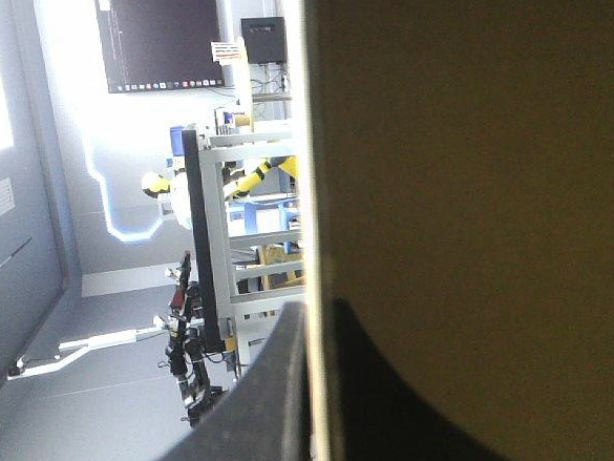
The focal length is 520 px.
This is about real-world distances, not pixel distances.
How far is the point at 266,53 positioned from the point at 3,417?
153.79 inches

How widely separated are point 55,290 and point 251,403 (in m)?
5.626

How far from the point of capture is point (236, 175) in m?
4.928

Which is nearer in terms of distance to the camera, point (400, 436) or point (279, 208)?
point (400, 436)

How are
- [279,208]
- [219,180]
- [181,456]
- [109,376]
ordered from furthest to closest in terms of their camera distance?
[279,208], [109,376], [219,180], [181,456]

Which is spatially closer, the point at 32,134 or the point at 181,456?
the point at 181,456

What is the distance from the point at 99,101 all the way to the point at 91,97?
7.3cm

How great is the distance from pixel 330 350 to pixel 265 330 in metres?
2.274

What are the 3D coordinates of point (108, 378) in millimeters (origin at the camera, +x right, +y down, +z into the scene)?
(-1626, 1211, 4383)

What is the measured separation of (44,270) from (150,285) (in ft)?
3.242

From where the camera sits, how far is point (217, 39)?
16.656 ft

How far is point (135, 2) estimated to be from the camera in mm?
4824

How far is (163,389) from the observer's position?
426.6 cm

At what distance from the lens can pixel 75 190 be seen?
16.784 ft

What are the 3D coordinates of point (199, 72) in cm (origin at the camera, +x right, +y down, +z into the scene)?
(-106.3, -156.8, 510.7)

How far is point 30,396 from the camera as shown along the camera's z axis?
424.0cm

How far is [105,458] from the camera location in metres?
3.724

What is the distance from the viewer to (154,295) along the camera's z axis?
5.357 meters

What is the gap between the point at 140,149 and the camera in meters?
5.176

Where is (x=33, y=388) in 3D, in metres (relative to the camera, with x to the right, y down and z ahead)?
(-2.203, 1.264, 4.318)

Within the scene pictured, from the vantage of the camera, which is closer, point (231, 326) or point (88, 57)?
point (231, 326)

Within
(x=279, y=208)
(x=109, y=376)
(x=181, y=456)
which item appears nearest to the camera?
(x=181, y=456)

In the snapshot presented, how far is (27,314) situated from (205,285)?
325.9cm
